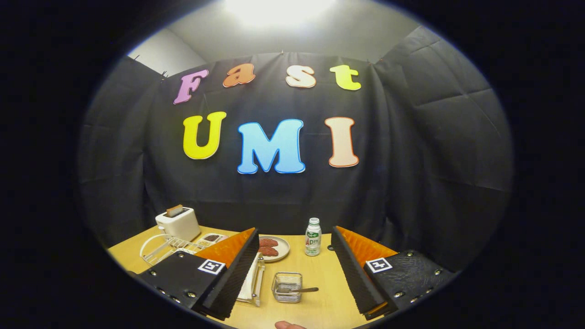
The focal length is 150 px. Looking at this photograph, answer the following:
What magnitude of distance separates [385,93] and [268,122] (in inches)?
30.81

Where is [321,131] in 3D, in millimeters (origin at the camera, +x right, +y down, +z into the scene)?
(126, -234, 747)

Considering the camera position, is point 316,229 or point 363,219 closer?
point 316,229

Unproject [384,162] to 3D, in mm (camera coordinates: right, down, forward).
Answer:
(505, -51, 761)

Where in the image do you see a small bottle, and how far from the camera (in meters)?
(313, 236), 0.501 meters

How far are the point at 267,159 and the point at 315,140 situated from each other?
265 millimetres

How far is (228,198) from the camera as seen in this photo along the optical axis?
750 mm

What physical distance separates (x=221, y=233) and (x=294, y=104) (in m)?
0.909

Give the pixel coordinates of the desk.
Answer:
[324, 274]

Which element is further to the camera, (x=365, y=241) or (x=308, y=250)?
(x=308, y=250)

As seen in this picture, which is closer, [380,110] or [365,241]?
[365,241]

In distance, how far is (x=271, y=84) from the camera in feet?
2.426

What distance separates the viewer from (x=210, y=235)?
2.053ft

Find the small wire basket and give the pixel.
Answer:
(286, 283)

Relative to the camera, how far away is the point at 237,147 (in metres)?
0.744

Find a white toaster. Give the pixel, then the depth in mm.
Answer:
(178, 223), 467 mm

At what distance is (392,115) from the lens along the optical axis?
71.4 centimetres

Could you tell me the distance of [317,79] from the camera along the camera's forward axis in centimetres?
74.6

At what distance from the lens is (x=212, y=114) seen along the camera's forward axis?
73.2cm

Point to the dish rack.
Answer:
[167, 248]

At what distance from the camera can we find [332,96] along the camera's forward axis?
748 mm

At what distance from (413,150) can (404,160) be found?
86 millimetres
